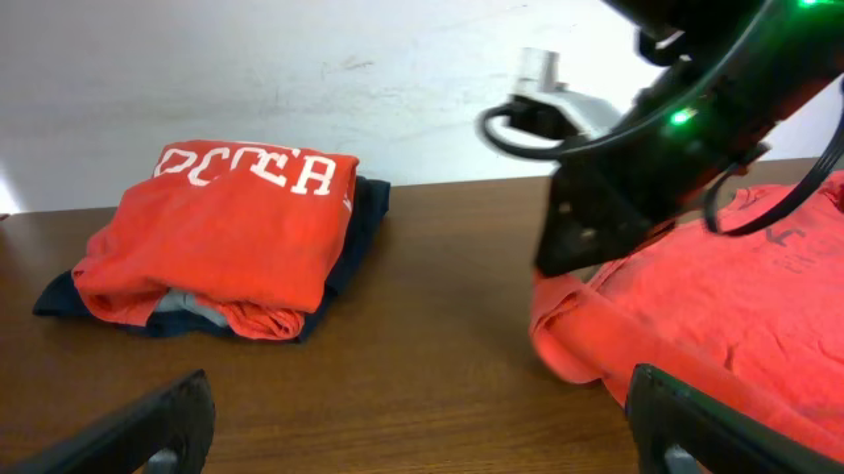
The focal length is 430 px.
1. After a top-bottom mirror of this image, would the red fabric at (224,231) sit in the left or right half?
left
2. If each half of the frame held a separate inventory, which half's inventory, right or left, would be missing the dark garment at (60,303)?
right
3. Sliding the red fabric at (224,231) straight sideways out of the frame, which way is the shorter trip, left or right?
left
